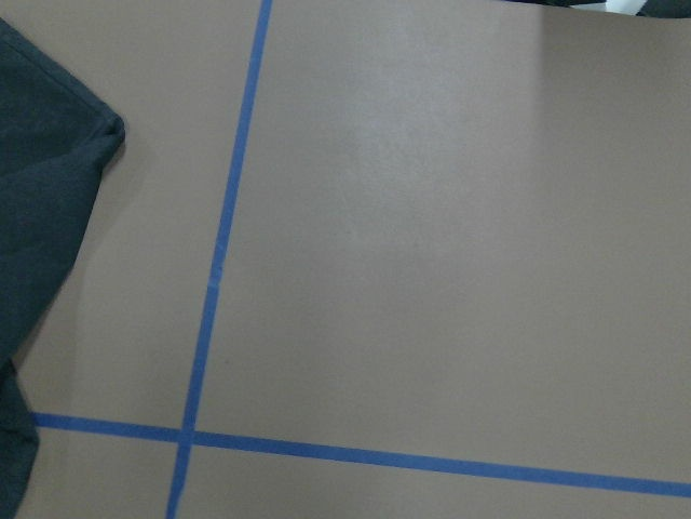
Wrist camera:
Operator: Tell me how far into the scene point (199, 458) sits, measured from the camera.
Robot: Approximately 36.9 cm.
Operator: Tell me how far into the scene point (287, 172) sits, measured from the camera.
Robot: Approximately 41.6 cm.
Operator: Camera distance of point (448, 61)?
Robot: Approximately 43.9 cm.
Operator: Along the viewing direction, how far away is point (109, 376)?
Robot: Approximately 38.0 cm.
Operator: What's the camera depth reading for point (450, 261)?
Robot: Approximately 40.2 cm.
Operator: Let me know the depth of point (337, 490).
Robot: Approximately 36.6 cm.
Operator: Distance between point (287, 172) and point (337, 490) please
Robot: Approximately 25.0 cm.
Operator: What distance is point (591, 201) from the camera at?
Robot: Approximately 41.4 cm.
